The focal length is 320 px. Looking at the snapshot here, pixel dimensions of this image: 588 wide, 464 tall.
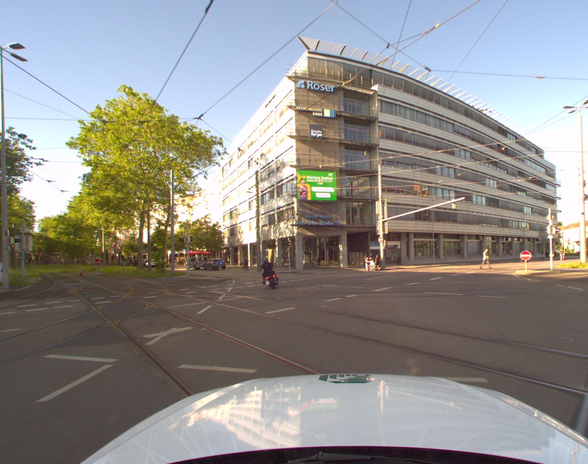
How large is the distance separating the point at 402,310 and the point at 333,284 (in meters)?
7.85

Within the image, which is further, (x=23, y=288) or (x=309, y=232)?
(x=309, y=232)

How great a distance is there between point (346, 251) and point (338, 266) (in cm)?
247

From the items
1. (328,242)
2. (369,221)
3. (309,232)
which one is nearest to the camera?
(309,232)

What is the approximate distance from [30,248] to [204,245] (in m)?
30.4

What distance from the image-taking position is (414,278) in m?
17.3

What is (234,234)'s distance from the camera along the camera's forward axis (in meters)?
61.4

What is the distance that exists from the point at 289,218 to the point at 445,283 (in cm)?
2264

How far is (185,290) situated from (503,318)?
1355cm

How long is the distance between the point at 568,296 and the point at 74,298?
18060 millimetres

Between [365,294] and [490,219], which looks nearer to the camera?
[365,294]

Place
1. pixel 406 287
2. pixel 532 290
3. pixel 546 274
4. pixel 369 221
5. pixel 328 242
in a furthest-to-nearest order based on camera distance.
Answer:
1. pixel 328 242
2. pixel 369 221
3. pixel 546 274
4. pixel 406 287
5. pixel 532 290

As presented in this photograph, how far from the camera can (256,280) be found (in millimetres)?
20057

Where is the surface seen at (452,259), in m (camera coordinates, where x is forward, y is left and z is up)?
(42.72, -23.04, -3.89)

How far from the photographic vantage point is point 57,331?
724cm

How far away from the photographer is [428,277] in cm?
1730

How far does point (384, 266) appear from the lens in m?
33.7

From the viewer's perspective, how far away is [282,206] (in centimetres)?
4068

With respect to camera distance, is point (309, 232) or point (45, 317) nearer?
point (45, 317)

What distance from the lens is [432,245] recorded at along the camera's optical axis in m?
46.4

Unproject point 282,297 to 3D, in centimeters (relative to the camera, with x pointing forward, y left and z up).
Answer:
(1138, 36, -231)

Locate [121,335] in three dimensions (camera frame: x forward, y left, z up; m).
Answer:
(6.58, 3.28, -2.00)

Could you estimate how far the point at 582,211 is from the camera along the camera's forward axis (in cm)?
2422
